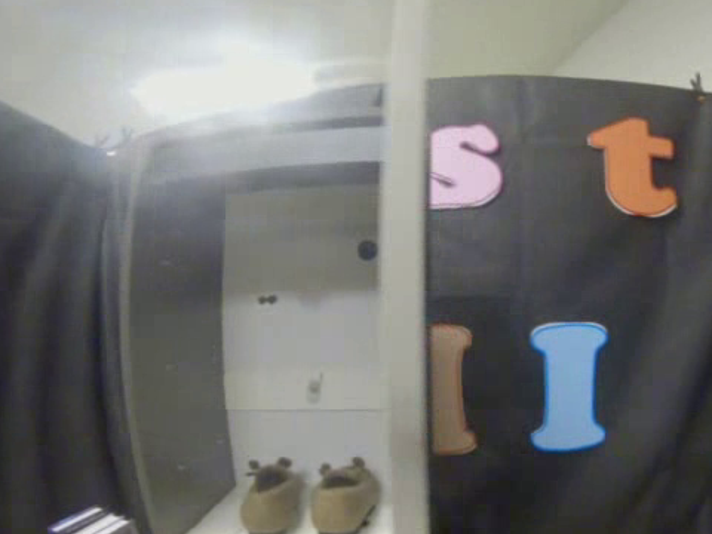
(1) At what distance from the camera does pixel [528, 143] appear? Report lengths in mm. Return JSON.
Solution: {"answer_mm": 968}
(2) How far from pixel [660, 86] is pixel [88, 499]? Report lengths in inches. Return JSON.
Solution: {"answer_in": 71.4}
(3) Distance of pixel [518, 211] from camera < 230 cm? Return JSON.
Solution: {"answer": true}
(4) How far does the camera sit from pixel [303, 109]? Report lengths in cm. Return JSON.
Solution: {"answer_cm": 58.5}
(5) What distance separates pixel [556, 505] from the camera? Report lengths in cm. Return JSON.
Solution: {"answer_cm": 85.2}
